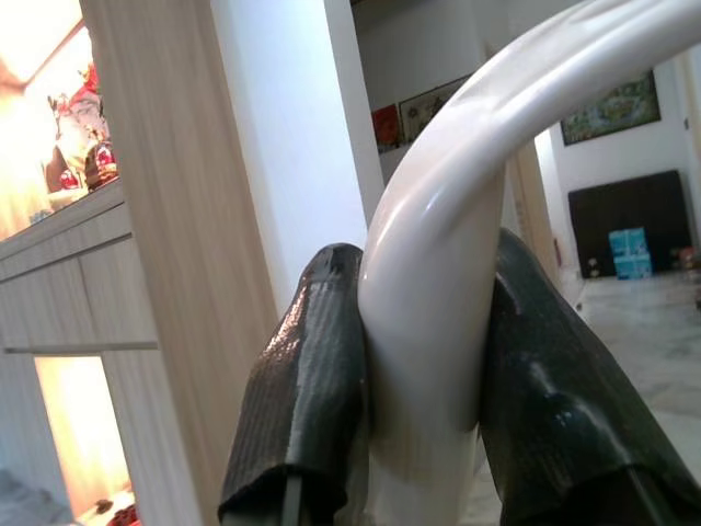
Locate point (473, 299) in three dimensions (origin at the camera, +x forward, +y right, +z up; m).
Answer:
(0.062, 0.017, -0.006)

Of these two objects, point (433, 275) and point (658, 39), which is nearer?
point (433, 275)

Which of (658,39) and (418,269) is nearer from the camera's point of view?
(418,269)

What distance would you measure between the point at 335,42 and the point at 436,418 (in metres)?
1.268

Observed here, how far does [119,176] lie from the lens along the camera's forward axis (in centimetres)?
110.0

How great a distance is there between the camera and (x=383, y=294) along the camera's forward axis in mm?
63

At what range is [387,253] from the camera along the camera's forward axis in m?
0.061

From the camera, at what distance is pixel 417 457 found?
0.076 metres

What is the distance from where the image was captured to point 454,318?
2.46 inches

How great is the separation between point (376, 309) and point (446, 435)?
0.028 meters

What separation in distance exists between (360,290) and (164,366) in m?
1.208

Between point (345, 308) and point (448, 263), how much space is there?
0.057 ft

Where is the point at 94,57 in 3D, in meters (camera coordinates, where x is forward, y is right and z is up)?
(1.092, -0.635, 0.489)

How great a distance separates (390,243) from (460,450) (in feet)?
0.137

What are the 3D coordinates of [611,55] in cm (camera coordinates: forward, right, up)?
(7.8, 4.6, 3.5)

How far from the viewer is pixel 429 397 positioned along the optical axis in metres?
0.070

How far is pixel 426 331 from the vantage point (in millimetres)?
64

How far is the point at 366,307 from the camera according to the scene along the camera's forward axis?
0.216 feet

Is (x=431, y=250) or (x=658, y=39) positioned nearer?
(x=431, y=250)

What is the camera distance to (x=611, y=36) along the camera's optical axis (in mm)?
77

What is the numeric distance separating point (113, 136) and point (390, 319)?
122.7cm
